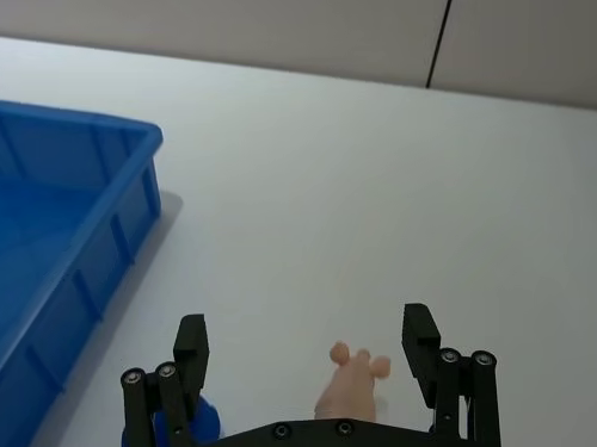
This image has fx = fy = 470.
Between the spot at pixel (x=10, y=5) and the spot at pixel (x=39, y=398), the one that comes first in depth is the spot at pixel (x=39, y=398).
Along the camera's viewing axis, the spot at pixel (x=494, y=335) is 31 centimetres out.
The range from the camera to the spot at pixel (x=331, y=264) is 34 centimetres.
